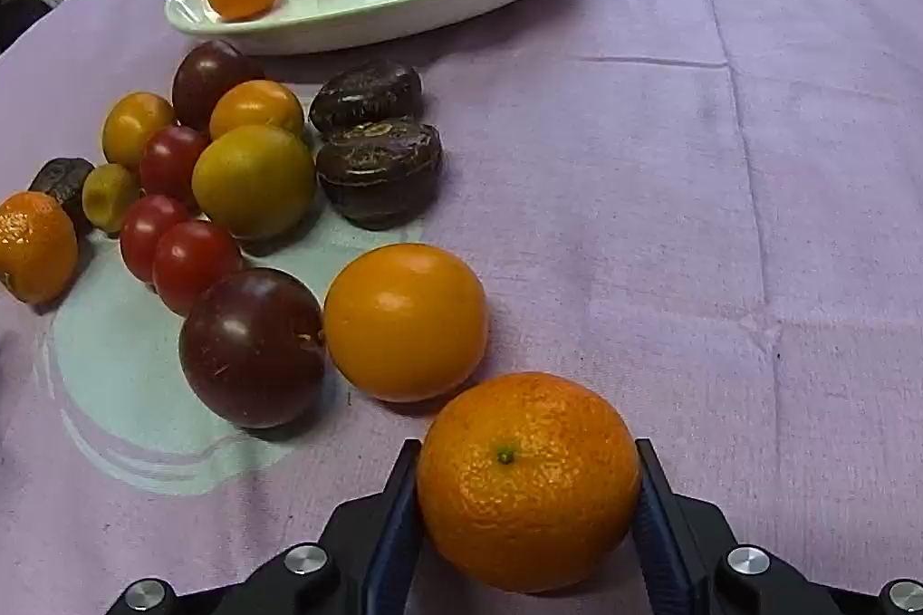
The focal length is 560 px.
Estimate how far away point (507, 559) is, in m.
0.090
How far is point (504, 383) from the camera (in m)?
0.107
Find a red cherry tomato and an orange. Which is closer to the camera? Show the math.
Red cherry tomato: pixel (197, 254), depth ≈ 13.6 cm
Orange: pixel (408, 323), depth ≈ 11.5 cm
Comparison: 11.5 < 13.6
Closer to the camera: orange
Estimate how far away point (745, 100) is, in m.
0.205
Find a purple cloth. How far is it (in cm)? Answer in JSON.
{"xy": [764, 185], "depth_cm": 17.6}
